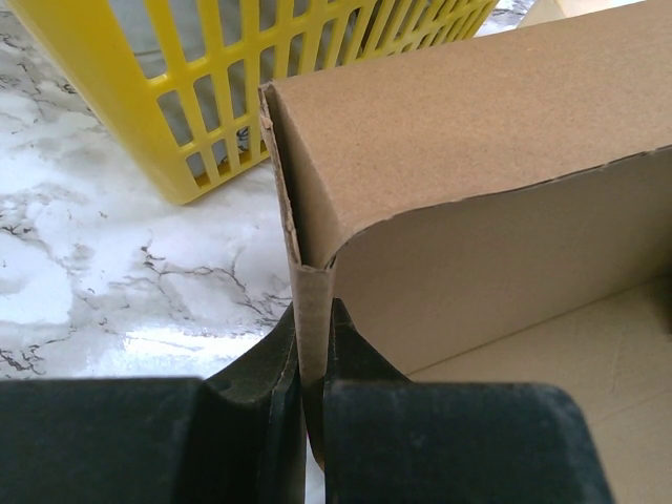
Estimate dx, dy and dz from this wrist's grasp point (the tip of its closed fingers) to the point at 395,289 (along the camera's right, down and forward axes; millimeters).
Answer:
(30, -5, 22)

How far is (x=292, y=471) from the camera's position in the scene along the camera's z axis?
0.217ft

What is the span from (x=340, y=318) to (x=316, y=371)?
3.5 centimetres

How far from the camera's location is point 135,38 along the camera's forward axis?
12.8 centimetres

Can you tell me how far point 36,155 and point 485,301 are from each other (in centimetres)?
27.6

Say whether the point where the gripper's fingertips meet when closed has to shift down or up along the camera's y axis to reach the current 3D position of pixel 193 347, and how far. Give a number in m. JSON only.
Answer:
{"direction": "down", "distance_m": 0.031}

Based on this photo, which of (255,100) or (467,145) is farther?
(255,100)

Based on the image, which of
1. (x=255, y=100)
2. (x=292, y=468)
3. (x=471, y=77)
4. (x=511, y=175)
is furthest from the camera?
(x=255, y=100)

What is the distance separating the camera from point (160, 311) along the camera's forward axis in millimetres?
230

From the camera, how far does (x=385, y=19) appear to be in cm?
20.1

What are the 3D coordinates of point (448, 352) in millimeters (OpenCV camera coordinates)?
(64, 55, 237)

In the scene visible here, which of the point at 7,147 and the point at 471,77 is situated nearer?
the point at 471,77

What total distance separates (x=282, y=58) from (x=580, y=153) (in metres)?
0.13

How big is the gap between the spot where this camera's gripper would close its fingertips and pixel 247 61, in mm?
102

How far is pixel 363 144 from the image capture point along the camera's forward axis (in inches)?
3.76

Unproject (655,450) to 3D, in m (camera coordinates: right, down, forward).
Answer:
(0.181, 0.111, 0.233)

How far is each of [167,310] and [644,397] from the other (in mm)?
285

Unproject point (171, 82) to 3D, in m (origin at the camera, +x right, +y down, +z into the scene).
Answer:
(-0.060, -0.063, 0.147)

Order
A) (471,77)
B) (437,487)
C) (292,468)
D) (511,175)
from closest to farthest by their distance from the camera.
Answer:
(437,487) < (292,468) < (511,175) < (471,77)

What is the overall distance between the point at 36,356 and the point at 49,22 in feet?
0.58

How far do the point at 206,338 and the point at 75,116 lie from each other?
0.17 meters

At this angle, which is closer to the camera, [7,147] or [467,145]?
[467,145]

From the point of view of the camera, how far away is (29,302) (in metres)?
0.22

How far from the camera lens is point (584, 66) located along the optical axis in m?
0.11

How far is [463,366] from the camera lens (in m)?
0.24

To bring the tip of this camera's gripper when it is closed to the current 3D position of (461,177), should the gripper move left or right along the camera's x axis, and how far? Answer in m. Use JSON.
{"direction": "right", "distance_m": 0.032}

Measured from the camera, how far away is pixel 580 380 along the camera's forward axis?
0.802 ft
